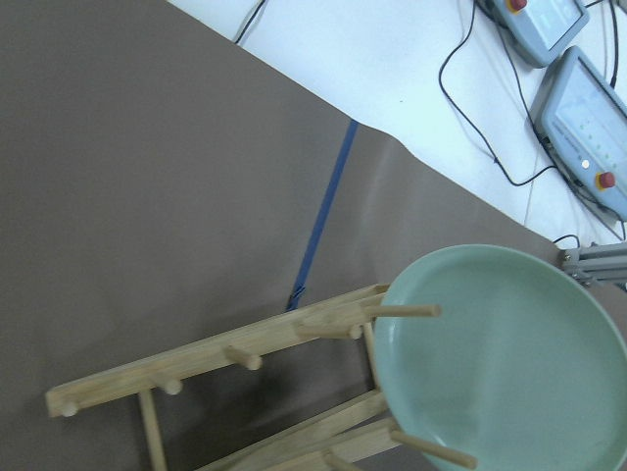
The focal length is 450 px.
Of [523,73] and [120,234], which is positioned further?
[523,73]

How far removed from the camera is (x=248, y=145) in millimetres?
430

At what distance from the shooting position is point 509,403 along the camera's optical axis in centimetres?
31.6

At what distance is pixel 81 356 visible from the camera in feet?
1.130

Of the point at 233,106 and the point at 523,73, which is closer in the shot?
the point at 233,106

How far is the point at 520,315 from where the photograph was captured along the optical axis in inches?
13.05

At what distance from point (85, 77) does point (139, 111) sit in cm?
4.8

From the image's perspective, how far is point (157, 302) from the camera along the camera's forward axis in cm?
37.4

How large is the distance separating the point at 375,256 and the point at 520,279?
0.178m

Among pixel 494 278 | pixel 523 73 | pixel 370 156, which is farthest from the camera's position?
pixel 523 73

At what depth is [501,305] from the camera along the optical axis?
33.3 cm

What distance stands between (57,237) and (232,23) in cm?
28.3

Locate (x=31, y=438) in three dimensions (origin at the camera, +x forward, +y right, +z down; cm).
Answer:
(32.2, -20.1, 14.3)

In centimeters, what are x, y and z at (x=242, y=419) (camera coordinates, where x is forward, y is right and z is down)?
(38.5, -6.0, 15.4)

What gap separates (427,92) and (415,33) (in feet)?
0.300

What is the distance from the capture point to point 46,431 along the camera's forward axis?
1.070ft

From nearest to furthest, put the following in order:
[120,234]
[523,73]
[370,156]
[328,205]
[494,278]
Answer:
[494,278]
[120,234]
[328,205]
[370,156]
[523,73]

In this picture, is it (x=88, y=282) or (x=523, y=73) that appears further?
(x=523, y=73)

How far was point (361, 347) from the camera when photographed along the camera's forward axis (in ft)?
1.485

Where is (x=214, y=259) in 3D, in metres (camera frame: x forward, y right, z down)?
(0.401, -0.088, 0.019)

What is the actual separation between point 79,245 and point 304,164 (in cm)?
21.7

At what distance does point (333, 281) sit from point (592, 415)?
237 mm

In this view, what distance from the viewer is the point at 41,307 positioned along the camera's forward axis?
33.8cm
